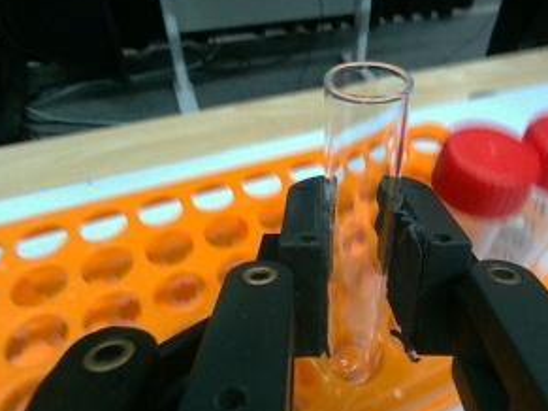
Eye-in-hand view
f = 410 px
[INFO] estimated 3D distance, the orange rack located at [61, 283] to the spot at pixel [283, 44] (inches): 79
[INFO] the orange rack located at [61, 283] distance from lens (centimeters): 16
